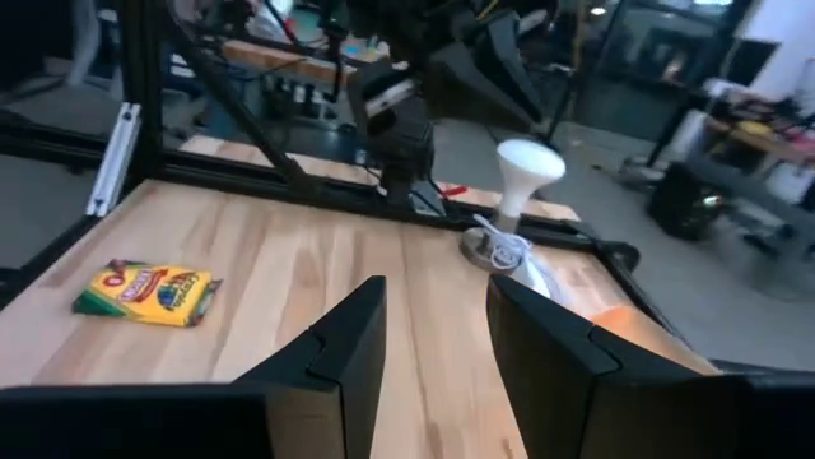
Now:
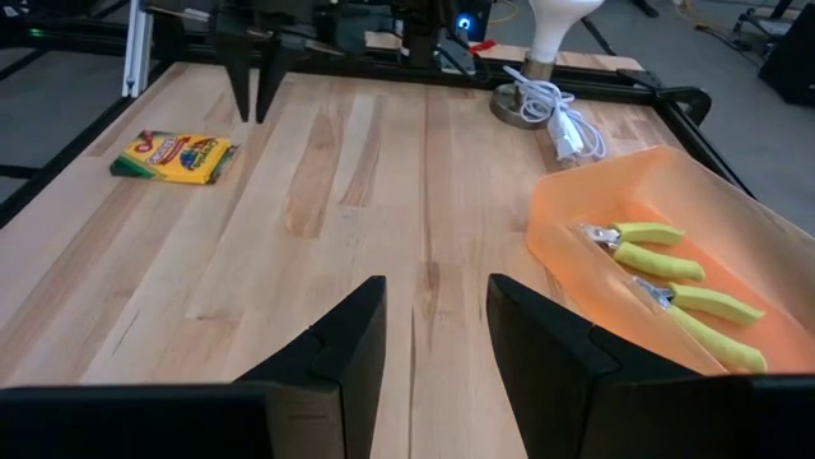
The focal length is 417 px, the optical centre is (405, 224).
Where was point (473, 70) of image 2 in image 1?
[443, 212]
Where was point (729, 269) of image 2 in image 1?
hidden
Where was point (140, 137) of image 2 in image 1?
[110, 267]
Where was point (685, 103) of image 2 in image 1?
[620, 255]
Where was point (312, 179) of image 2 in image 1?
[300, 322]
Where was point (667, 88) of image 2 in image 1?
[605, 241]
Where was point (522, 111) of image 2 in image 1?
[493, 258]
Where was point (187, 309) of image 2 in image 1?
out of view
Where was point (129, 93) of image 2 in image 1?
[95, 212]
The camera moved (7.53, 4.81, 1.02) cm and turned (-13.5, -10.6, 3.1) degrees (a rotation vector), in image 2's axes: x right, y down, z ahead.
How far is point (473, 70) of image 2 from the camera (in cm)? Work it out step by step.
In image 1: (443, 212)
Lens distortion: small
Without the rotation = (443, 212) rotated by (13.5, 10.6, -3.1) degrees = (523, 104)
Parallax in x = 523 - 473 = 50 px
Pixels from centre = 523 - 405 = 118 px
Depth = (focal length × move right - pixels from centre × move ahead) / parallax = (417 × 7.53 - 118 × 1.02) / 50 = (3140.01 - 120.36) / 50 = 3019.65 / 50 = 60.4 cm
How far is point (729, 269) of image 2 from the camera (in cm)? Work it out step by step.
In image 1: hidden, so can't triangulate
Depth ≈ 39.1 cm
